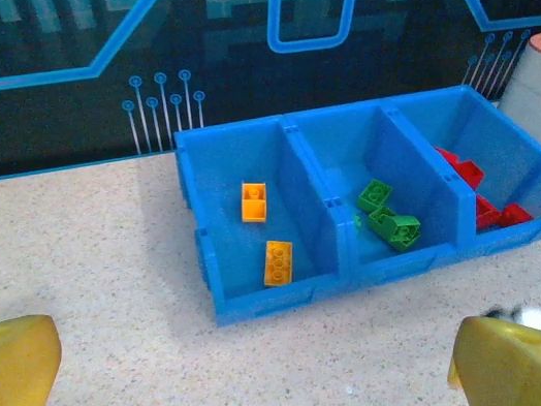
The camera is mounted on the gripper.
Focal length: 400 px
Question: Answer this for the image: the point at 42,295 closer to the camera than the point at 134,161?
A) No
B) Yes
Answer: B) Yes

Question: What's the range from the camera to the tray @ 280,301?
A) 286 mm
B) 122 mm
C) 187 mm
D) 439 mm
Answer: D) 439 mm

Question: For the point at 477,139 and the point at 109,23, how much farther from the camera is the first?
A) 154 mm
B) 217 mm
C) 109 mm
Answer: C) 109 mm

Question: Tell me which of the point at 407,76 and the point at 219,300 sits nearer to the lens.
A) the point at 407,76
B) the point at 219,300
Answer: B) the point at 219,300

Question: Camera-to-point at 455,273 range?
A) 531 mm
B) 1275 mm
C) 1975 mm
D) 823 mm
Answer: A) 531 mm

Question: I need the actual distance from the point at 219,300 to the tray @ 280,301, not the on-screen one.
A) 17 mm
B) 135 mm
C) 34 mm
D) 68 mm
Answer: D) 68 mm

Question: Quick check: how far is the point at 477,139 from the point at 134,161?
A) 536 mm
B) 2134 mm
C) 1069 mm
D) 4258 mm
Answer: A) 536 mm

